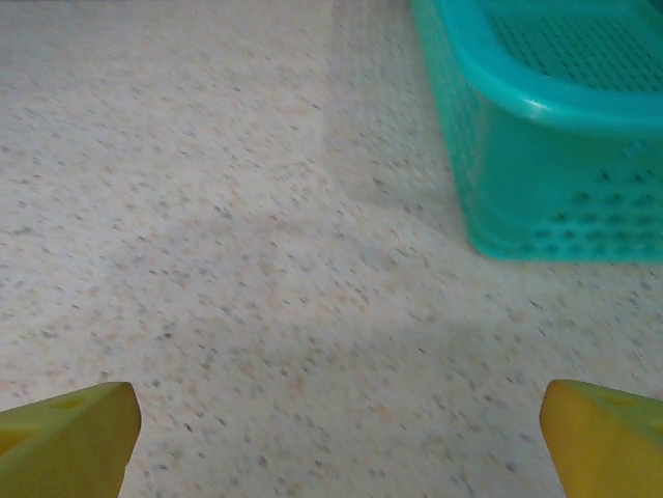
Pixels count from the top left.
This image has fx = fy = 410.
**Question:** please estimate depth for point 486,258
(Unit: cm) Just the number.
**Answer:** 19.4

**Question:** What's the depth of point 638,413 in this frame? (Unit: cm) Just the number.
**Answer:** 7.3

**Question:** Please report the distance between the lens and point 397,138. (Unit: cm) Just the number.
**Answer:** 24.9

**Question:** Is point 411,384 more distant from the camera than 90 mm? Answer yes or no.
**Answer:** Yes

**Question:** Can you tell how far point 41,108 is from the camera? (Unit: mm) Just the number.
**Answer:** 265

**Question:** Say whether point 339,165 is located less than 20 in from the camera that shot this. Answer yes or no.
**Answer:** Yes

